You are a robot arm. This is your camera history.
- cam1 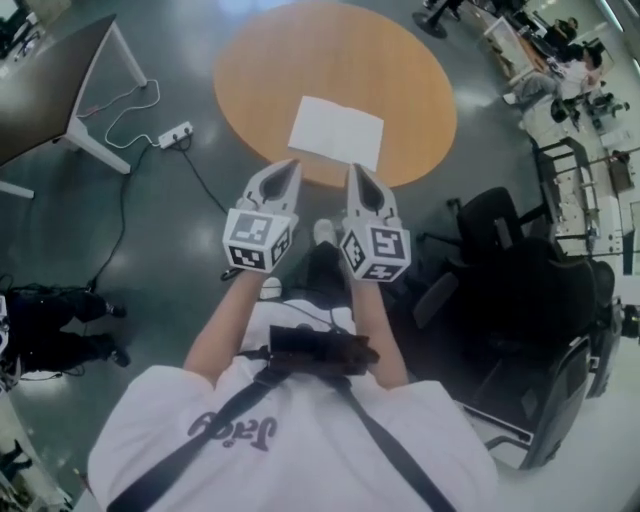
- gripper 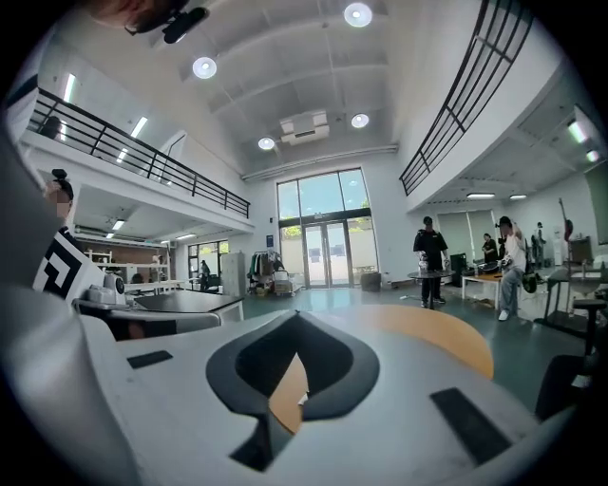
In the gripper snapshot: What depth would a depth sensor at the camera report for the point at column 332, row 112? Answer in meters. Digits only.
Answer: 3.47
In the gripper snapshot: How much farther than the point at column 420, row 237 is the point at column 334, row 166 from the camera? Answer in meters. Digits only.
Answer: 2.53
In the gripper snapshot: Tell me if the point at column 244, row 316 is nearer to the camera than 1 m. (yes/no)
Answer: no
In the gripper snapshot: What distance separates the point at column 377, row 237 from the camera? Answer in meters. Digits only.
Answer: 4.07
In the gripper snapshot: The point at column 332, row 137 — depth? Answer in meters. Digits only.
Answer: 4.50
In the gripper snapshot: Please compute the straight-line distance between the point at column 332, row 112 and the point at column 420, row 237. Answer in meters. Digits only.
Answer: 4.30
